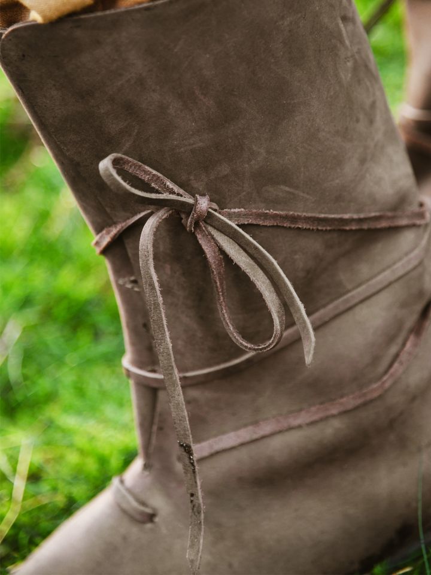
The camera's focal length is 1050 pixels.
Estimate the distance between the camera and the lace knot near column 199, row 211. Answer in a sentence.

The lace knot near column 199, row 211 sits about 0.410 m away.

If I'm looking through this camera, how far away is the spot at column 205, row 346? Answer in a sentence.

The spot at column 205, row 346 sits about 0.454 m away.

If you stretched a string from the spot at column 390, row 137 straight to the lace knot near column 199, row 211, how long would it be? Answer in a sentence.

It's about 0.108 m.

What's the distance to the spot at column 252, row 479 from the camera position? Answer in a sentence.

It's 0.464 m away.

Can you measure the spot at column 252, row 479 to the spot at column 254, row 372? Tell me briefly.

~0.047 m

I'd like the distance from the camera to the spot at column 254, row 372. Answer in a sentence.

It's about 0.462 m away.

Give the depth of the spot at column 390, row 137 relative to the camera. Tell me briefly.

Approximately 0.468 m.

